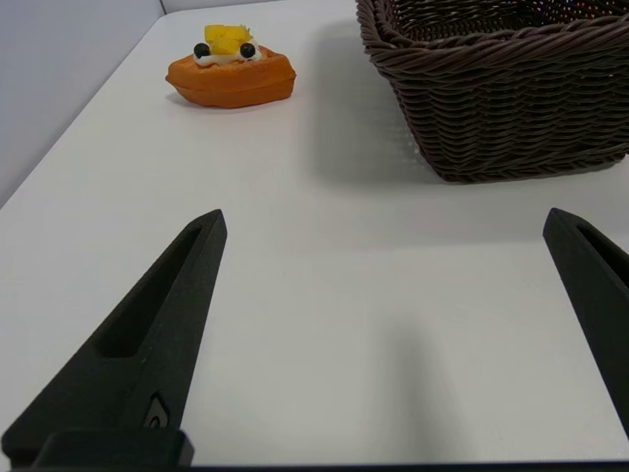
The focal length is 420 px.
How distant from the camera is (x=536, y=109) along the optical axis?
212 mm

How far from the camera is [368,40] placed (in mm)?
206

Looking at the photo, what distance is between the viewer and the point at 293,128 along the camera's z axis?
1.157 feet

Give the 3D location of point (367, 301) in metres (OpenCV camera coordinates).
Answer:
(0.028, 0.034, 0.219)

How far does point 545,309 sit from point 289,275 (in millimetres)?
135

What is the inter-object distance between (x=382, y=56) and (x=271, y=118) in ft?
0.606

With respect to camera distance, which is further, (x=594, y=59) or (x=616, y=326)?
(x=594, y=59)

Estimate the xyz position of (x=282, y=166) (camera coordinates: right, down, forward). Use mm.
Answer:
(-22, -51, 315)

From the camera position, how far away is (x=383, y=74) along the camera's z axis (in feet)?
0.693

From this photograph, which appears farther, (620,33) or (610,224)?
(610,224)

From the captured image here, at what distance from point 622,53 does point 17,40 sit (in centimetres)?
42.5

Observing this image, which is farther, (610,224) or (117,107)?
(117,107)

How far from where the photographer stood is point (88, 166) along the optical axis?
0.355 meters

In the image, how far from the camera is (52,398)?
6.9 cm

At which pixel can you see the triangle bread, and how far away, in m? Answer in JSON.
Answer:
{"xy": [230, 72], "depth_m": 0.360}

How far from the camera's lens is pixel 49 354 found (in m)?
0.228

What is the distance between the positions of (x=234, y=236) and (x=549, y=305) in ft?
0.604

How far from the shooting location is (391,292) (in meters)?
0.220
